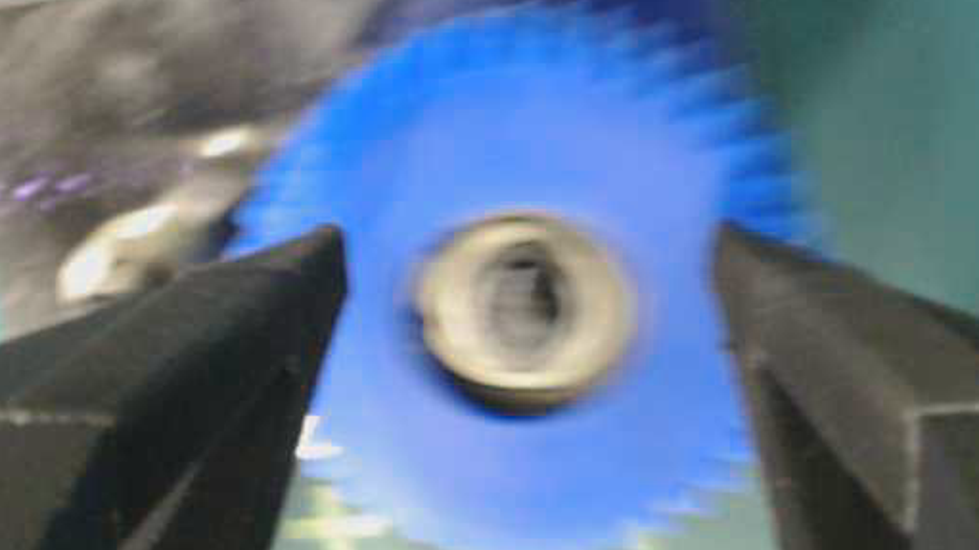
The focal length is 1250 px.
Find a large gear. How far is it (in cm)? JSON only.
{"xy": [573, 119], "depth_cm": 17.3}
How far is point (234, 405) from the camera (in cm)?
11.4
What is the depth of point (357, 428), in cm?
18.8
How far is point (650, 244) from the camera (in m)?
0.178
